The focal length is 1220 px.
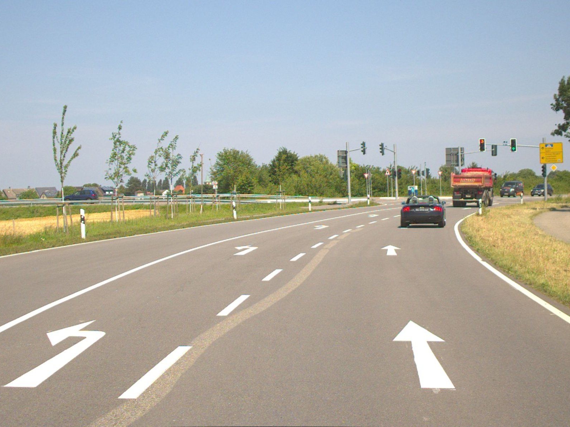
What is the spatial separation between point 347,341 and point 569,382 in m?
2.94

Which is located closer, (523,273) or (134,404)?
(134,404)

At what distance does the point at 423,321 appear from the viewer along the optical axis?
13.9 metres

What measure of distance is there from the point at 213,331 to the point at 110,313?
88.6 inches

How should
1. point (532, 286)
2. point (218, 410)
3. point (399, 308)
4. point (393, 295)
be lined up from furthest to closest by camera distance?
point (532, 286), point (393, 295), point (399, 308), point (218, 410)

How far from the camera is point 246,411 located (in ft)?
27.1

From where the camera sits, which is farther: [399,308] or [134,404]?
[399,308]

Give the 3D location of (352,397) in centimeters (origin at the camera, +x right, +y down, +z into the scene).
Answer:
(49, 132, 880)

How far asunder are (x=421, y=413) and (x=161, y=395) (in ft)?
6.38

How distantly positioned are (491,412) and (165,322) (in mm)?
6237

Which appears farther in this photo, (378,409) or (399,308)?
(399,308)

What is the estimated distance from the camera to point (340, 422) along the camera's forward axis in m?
7.82

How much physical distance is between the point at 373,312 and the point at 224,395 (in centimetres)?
625

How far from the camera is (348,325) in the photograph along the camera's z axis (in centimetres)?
1348

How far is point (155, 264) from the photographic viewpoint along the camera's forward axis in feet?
78.8

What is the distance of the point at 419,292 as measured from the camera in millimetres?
17813

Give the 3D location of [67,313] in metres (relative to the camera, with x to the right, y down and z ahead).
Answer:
(-2.62, 1.20, 14.68)

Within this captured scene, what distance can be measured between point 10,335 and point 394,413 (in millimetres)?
5663

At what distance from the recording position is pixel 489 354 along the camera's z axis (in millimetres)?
11061

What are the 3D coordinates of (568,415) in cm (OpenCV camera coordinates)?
(189, 134, 817)

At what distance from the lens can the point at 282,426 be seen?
7.79 m

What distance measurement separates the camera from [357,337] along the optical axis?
40.6ft

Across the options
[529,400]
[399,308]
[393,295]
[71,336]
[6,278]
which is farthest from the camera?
[6,278]
